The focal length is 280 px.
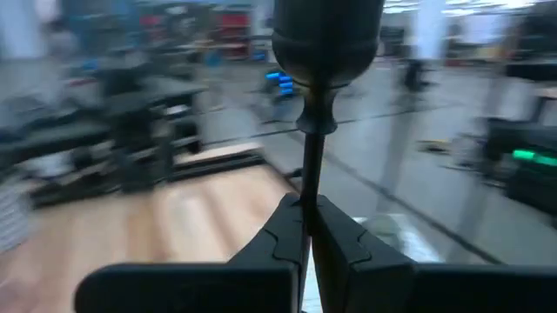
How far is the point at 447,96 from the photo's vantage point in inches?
198.06

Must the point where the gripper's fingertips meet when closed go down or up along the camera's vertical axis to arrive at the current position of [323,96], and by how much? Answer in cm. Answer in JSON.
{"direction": "up", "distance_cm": 3.7}

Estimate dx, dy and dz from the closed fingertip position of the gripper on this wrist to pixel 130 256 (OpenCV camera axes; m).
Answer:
(-0.287, 0.165, 0.419)

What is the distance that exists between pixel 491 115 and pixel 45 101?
3.978 meters

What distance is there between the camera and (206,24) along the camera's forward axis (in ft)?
16.215

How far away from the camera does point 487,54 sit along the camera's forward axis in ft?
14.488

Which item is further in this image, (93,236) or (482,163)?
(482,163)

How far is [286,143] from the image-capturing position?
3304mm

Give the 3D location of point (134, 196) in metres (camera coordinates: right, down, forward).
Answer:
(-0.362, 0.097, 0.708)

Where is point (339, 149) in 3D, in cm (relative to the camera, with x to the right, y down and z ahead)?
(68.7, -9.3, 319.7)

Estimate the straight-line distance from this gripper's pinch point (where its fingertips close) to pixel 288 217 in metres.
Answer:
0.029

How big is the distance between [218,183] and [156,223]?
20.3 cm

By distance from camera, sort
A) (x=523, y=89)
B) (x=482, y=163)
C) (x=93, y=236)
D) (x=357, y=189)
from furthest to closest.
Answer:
(x=523, y=89), (x=482, y=163), (x=357, y=189), (x=93, y=236)

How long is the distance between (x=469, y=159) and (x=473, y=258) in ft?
5.407

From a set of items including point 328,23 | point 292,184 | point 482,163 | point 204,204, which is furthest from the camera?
point 482,163

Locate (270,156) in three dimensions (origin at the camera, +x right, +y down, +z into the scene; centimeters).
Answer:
(-2.7, -0.4, 90.3)

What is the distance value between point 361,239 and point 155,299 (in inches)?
1.90

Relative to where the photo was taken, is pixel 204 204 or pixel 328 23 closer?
pixel 328 23

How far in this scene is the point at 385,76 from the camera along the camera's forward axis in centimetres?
626.4

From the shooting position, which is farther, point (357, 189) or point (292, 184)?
point (357, 189)

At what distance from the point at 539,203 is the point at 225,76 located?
502.7 centimetres

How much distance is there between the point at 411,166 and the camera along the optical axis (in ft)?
9.329

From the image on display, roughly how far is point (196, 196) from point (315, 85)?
0.682 metres

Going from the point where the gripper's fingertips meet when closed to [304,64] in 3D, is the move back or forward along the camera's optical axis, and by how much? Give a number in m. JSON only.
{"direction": "back", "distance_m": 0.030}

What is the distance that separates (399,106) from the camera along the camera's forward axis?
485.2 centimetres

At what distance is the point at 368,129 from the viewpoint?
12.544 feet

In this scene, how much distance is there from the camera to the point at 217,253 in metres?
0.542
